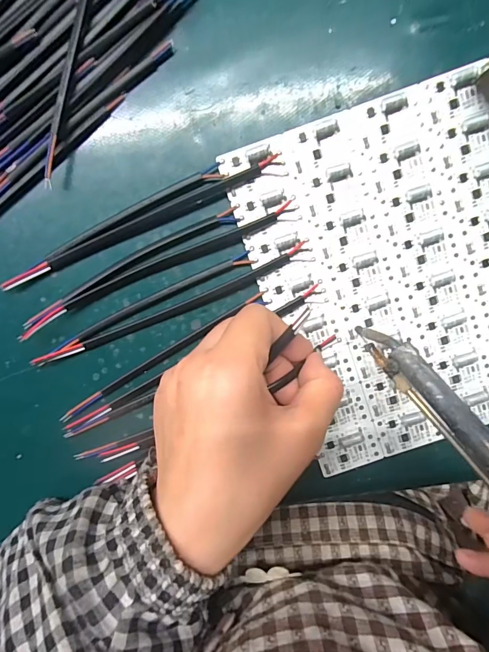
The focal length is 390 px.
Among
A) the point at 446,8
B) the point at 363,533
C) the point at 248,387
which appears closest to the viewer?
the point at 248,387

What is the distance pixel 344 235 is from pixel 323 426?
11.1 cm

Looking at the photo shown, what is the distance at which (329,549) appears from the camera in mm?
276

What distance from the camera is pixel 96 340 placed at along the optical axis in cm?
23.4

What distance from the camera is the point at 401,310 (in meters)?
0.23

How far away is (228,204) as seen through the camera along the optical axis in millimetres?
225

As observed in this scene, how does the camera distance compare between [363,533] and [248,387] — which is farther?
[363,533]

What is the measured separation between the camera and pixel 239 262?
229 millimetres

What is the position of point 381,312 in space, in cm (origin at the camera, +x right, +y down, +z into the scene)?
(8.3, -0.8, 23.5)

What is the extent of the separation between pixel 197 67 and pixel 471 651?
332 millimetres

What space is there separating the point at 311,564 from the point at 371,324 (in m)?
0.17

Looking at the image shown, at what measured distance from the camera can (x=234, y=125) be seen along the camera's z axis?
22.1 cm

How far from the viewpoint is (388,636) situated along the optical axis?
19.1 centimetres

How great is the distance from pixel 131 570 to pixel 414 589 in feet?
0.63

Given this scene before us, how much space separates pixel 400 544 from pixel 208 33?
34.7 centimetres

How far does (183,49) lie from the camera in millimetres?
215

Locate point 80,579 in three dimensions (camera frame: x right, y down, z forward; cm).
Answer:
(-7.4, 11.5, 17.6)

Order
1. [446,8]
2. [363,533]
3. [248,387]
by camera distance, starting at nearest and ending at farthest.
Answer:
1. [248,387]
2. [446,8]
3. [363,533]

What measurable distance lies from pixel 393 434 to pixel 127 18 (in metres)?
0.28

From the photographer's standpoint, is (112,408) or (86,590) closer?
(86,590)

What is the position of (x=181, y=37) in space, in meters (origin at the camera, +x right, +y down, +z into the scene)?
(-0.035, -0.159, 0.213)

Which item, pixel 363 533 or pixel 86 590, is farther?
pixel 363 533

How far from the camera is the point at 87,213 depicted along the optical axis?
22.5cm
